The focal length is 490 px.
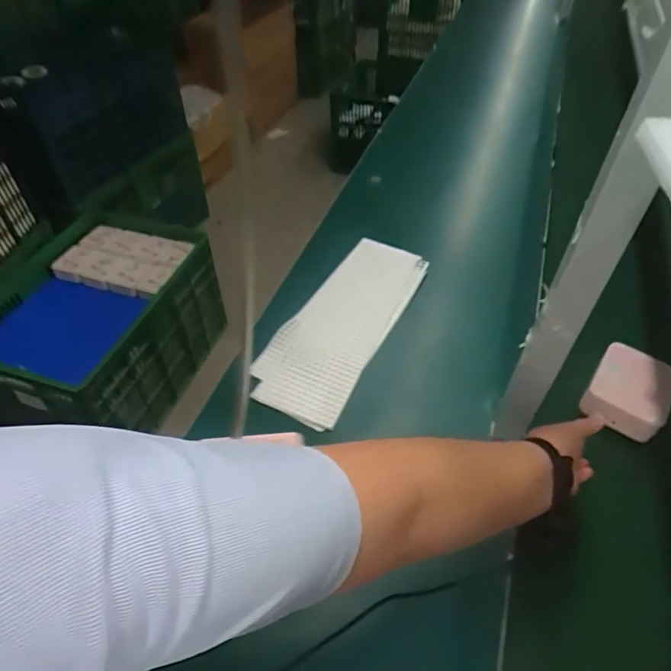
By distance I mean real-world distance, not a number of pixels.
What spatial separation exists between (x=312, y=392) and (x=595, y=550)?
0.41 metres

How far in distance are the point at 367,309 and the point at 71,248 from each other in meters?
1.10

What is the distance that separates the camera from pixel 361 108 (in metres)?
2.00

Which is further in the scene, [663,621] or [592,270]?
[663,621]

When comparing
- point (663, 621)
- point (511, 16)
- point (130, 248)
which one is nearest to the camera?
point (663, 621)

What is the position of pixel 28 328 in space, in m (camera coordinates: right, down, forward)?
(-0.910, -0.021, 1.453)

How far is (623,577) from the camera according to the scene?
58.4cm

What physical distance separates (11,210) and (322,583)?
153.5 cm

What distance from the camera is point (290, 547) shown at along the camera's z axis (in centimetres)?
25.6

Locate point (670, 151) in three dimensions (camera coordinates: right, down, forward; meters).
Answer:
(0.155, -0.085, 0.227)

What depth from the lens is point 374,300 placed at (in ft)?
2.67

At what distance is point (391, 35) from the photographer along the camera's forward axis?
200.3cm

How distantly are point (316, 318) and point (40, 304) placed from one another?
1052mm

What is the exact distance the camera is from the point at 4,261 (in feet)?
4.66

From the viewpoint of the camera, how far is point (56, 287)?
1.44 metres

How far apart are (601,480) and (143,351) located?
110.7 centimetres

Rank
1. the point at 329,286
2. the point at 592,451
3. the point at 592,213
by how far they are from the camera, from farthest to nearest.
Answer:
the point at 329,286
the point at 592,451
the point at 592,213

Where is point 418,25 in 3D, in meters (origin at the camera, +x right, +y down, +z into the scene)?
(0.346, -1.285, 2.031)

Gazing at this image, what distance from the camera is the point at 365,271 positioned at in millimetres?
860

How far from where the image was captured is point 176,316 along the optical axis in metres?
1.46

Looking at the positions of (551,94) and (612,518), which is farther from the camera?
(551,94)

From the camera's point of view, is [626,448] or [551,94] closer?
[626,448]

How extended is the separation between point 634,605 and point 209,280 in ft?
4.46
